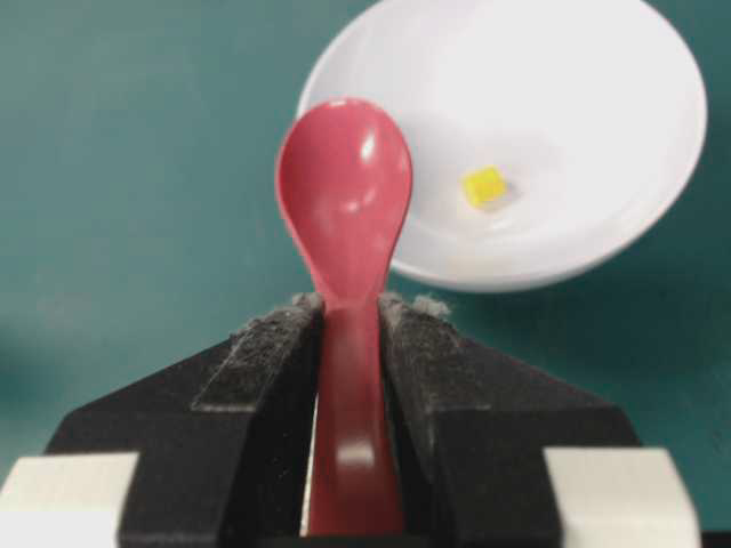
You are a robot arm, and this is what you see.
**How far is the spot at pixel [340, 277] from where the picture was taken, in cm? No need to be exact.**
17 centimeters.

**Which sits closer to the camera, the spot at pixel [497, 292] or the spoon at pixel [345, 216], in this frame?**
The spoon at pixel [345, 216].

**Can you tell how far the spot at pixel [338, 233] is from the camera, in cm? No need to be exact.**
18 centimeters.

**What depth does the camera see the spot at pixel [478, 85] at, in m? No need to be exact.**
0.34 meters.

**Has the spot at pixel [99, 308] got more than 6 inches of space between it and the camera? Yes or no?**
Yes.

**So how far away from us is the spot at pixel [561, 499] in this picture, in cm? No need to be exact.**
8 centimeters.

